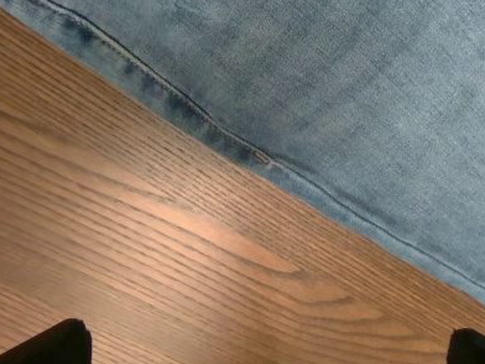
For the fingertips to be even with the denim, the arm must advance 128mm.
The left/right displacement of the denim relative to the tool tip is 83mm to the right.
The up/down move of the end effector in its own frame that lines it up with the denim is 29mm up.
